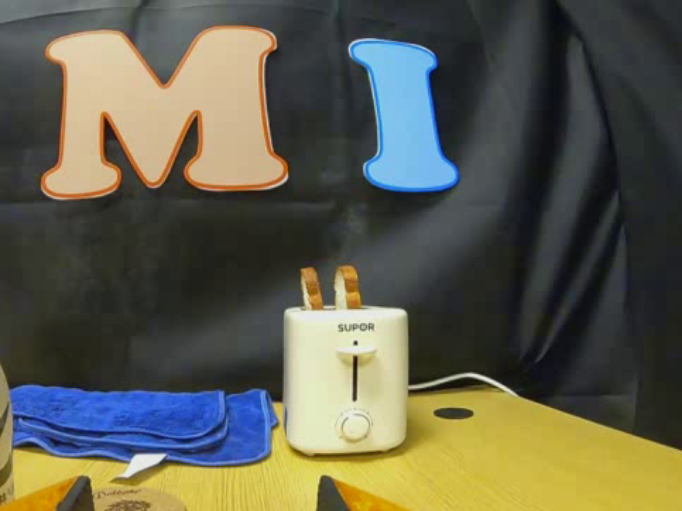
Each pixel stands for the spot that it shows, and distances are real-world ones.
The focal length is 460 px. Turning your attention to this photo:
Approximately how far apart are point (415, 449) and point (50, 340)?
23.82 inches

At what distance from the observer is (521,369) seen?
89.5 centimetres

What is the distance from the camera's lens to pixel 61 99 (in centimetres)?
60.3

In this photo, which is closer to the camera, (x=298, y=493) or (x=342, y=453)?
(x=298, y=493)

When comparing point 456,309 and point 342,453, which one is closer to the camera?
point 342,453

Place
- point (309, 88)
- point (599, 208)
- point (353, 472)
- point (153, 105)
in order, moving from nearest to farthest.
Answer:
point (353, 472)
point (153, 105)
point (309, 88)
point (599, 208)

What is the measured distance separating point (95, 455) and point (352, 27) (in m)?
0.897

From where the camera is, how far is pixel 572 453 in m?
0.443

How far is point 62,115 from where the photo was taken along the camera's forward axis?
583 millimetres

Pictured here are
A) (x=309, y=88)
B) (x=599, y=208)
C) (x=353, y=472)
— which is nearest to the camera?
(x=353, y=472)

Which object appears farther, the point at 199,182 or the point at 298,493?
the point at 199,182

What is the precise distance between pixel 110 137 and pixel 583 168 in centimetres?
99.6

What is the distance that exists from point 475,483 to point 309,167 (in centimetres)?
58.4

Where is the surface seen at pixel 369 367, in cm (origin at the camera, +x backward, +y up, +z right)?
(-47.5, -13.7, 3.5)

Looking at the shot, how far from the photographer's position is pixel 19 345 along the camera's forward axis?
602 mm

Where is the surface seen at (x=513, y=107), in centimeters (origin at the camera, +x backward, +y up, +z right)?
(-87.8, 35.8, 39.1)

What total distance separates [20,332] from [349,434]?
0.580m

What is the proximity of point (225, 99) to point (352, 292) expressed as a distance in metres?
0.411

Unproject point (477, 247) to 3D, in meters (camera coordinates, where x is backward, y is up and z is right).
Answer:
(-0.835, 0.020, 0.266)

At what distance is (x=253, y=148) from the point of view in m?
0.702

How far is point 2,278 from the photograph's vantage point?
0.596 meters

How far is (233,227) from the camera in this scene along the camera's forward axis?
698 millimetres

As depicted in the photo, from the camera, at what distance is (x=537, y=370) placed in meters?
0.916
